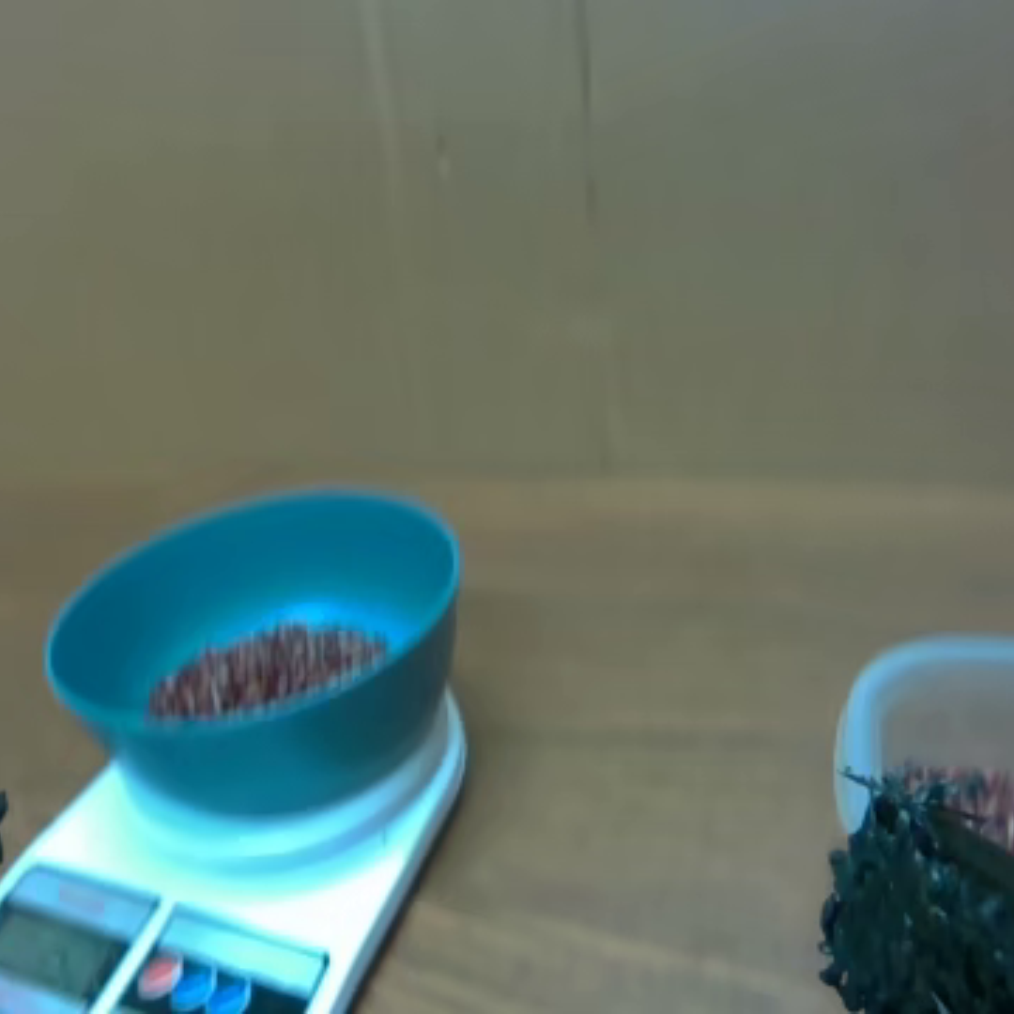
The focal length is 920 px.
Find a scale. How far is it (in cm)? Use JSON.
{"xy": [184, 911], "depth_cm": 33.3}
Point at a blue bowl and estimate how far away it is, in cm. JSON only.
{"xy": [336, 553], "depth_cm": 44.2}
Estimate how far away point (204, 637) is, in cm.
43.7
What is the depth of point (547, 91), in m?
0.56
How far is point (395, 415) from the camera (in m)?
0.70
